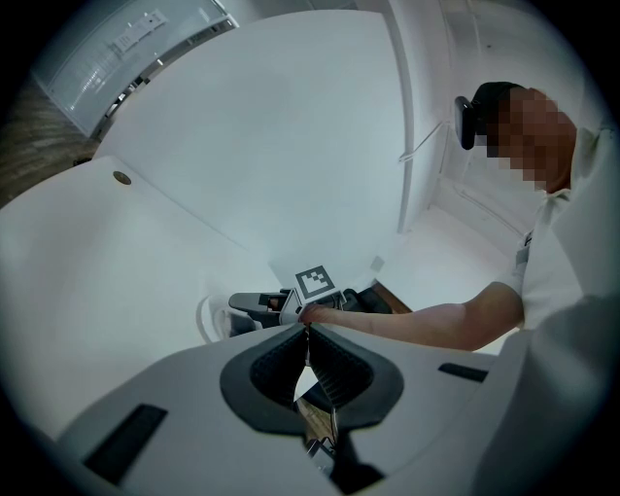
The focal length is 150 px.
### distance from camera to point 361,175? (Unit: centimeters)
87.0

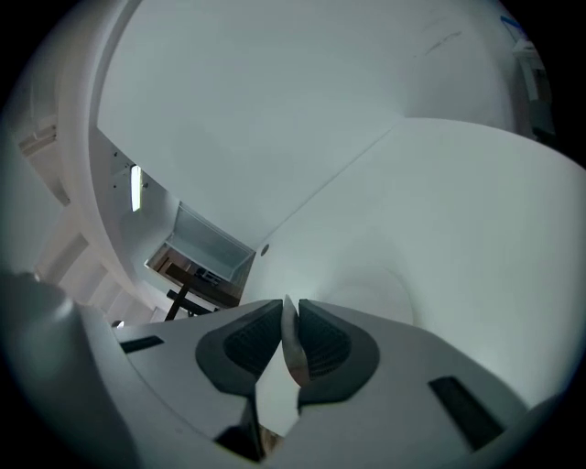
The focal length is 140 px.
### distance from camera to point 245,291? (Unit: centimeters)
49.1

